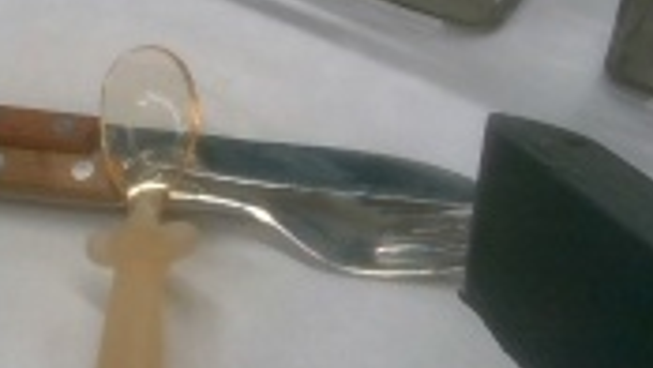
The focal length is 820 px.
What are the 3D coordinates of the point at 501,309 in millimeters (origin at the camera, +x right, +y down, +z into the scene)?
(19, 14, 103)

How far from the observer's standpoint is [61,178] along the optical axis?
0.210 m

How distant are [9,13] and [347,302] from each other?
16.4 centimetres

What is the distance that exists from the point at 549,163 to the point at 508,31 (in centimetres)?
17.4

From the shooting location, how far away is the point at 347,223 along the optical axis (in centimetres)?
20.6

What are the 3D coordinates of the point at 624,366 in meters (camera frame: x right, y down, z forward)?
(0.026, 0.016, 0.084)

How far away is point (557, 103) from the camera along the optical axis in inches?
9.37

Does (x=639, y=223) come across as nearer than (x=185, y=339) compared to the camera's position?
Yes

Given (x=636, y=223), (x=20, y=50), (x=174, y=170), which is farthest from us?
(x=20, y=50)

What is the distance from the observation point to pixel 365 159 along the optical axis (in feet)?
0.699

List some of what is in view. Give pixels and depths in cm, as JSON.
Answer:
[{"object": "spoon", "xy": [129, 317], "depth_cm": 17.4}]

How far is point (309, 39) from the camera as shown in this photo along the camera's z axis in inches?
10.21

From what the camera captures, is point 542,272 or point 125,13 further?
point 125,13

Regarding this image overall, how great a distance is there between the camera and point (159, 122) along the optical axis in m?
0.212

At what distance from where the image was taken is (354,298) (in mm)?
199

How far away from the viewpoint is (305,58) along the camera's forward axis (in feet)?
0.831
